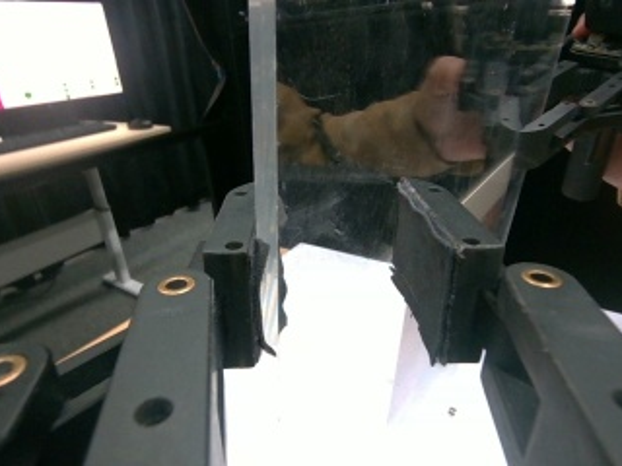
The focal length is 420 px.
Is it point x=45, y=26 or point x=494, y=344 that's farther from the camera?
Answer:
Point x=45, y=26 is farther.
By how much does the camera's distance to point x=195, y=243 exceed its distance to point x=426, y=288? No need to be exact.
Answer:
Looks like 7 feet.
What's the depth of point x=205, y=121 in this frame? No need to be exact.
Answer:
Point x=205, y=121 sits about 5 feet away.
Could you tell me how far apart point x=45, y=26 and point x=22, y=265 really are? No need to be exact.
Answer:
approx 3 feet
Less than 7 feet between the lens and point x=22, y=265? True or false?
Answer:
True.
What's the camera depth reading for point x=69, y=129? No need to be exact.
Answer:
It's roughly 5 feet from the lens.
